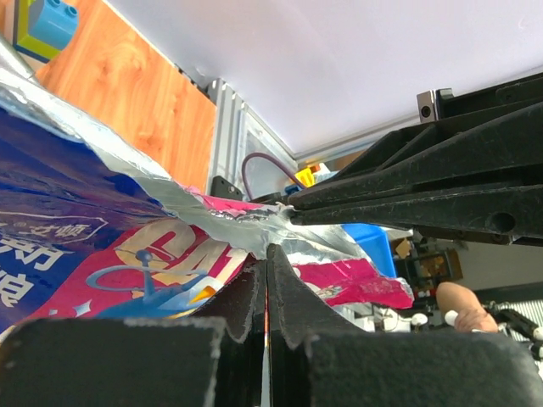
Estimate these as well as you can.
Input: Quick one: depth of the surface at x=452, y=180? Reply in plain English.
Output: It's roughly 14.4 cm from the lens.
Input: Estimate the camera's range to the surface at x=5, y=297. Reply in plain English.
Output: The surface at x=5, y=297 sits about 14.3 cm away.
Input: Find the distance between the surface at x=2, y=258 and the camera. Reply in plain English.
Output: About 13.2 cm from the camera.
